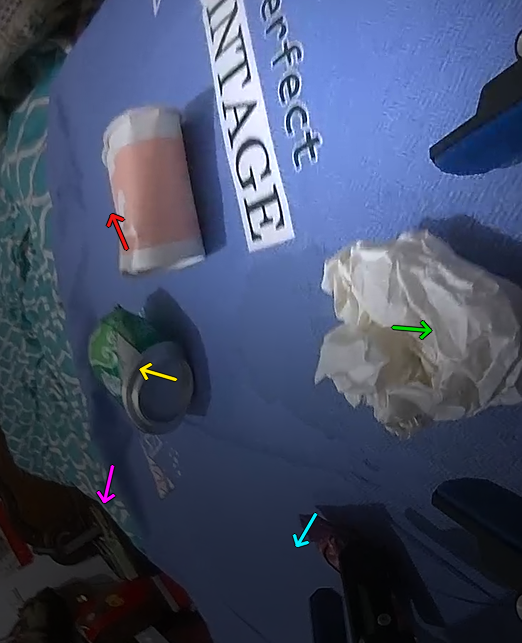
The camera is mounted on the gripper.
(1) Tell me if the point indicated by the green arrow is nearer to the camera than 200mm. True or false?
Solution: True
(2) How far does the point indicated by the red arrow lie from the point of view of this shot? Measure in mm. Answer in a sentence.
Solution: I'd say 378mm.
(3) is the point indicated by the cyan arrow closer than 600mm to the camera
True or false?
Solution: True
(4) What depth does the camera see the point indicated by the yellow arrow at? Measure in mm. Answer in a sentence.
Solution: The depth is 274mm.
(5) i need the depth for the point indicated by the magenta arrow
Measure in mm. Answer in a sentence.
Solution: The depth is 894mm.
